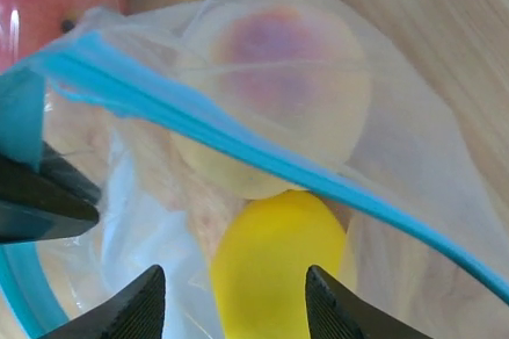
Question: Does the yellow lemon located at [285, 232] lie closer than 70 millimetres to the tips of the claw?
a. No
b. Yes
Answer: b.

